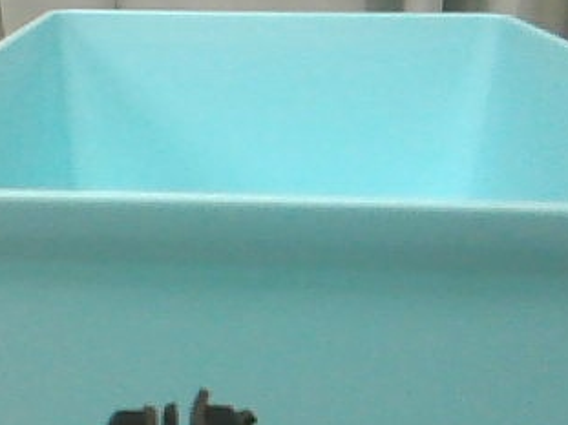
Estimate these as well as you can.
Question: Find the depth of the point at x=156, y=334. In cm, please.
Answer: The camera is 19.7 cm from the point at x=156, y=334.

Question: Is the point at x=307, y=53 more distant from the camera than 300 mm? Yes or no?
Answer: Yes

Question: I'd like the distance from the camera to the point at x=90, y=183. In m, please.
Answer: 0.496 m.

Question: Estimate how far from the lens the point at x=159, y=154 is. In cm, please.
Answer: Estimated at 49.4 cm.

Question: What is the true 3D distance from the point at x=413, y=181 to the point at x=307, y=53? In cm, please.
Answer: I get 9.2 cm.

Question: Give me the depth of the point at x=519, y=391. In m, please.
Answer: Approximately 0.206 m.

